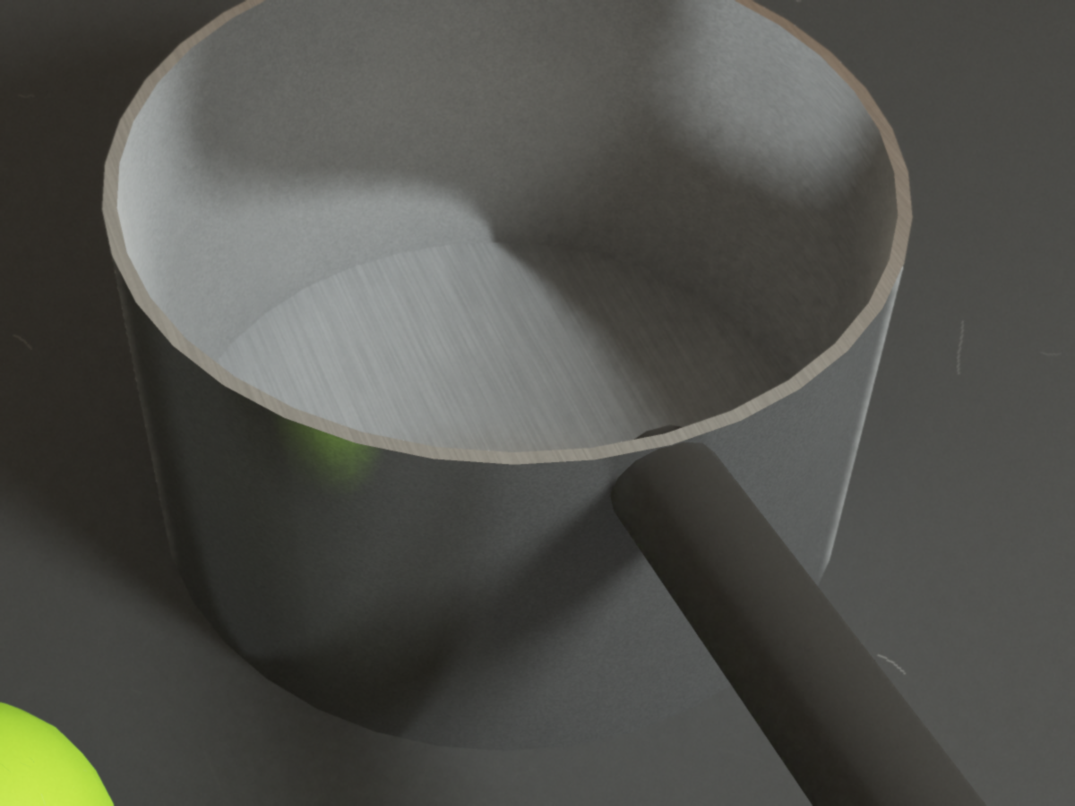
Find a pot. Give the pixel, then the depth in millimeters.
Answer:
[521, 315], 531 millimeters

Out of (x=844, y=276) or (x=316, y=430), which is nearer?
(x=316, y=430)

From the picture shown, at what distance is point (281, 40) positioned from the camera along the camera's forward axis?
1.579ft

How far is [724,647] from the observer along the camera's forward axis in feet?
1.128

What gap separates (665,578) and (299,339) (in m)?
0.186

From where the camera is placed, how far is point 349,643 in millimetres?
423

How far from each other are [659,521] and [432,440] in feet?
0.468

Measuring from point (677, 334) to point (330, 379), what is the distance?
0.298 feet

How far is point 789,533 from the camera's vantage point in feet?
1.404

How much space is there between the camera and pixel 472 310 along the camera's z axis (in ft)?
1.746

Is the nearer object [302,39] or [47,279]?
[302,39]

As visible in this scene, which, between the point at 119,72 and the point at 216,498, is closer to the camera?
the point at 216,498

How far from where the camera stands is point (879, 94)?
1.998ft

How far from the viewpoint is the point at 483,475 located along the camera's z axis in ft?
1.228

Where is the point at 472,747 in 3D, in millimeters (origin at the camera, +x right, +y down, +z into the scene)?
(-14, 75, 441)

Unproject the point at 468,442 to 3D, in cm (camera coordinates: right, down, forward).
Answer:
(-1.7, 1.0, 49.9)

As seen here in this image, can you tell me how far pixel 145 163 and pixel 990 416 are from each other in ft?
0.721

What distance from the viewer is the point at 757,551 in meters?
0.351
